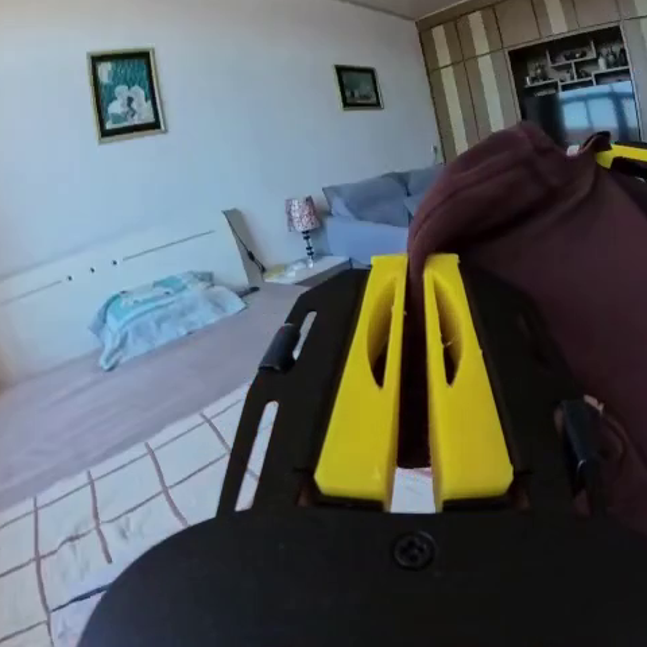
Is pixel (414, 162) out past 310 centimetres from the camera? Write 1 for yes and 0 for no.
1
